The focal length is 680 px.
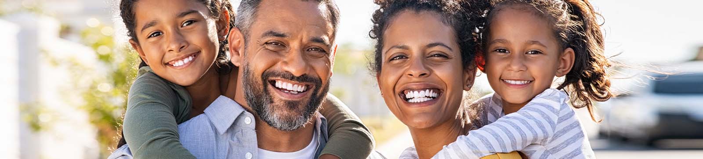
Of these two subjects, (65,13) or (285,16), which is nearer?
(285,16)

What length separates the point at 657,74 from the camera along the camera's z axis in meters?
13.7

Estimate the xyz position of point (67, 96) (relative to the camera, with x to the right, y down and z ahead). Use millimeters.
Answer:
(-3540, 216, 8422)

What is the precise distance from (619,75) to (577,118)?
2.22ft

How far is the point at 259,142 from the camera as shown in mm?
2836

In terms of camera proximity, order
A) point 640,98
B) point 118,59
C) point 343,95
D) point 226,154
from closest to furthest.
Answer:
point 226,154
point 118,59
point 640,98
point 343,95

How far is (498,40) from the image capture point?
278 cm

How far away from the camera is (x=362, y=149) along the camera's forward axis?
9.57ft

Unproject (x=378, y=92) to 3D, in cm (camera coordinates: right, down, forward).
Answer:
(13, 6, 308)

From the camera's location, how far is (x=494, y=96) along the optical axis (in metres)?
3.16

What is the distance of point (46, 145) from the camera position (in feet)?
27.7

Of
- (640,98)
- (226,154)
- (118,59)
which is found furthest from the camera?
(640,98)

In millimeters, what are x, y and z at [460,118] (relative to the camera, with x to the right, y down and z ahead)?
(474, 171, 2934)

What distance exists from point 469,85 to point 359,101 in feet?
70.0

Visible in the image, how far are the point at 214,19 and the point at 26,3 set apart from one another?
7.42 m

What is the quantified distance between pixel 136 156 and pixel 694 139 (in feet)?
48.1

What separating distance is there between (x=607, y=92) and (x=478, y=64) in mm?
652

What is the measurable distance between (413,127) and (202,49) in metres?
1.01

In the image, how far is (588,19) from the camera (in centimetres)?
294

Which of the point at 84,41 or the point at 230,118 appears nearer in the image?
the point at 230,118

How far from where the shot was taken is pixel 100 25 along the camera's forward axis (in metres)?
8.32

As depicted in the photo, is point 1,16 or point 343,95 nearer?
point 1,16

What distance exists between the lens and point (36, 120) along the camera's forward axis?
7.92 meters
